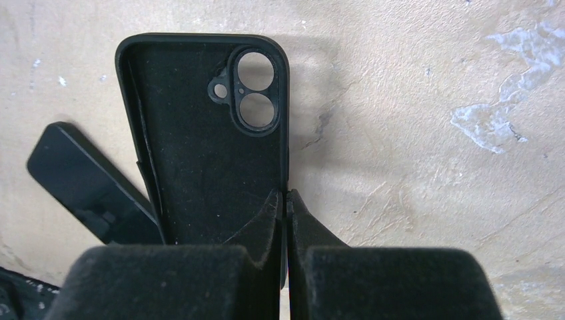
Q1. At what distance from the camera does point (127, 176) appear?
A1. I'd estimate 8.7 inches.

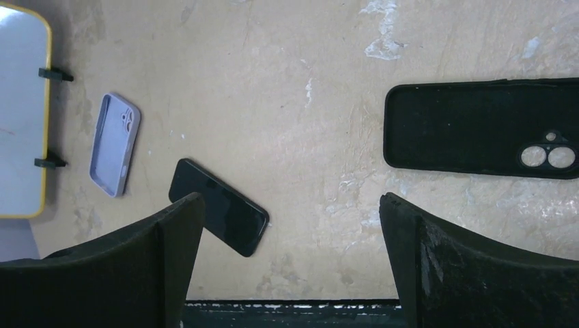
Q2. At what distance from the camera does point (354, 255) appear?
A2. I'd estimate 12.5 inches.

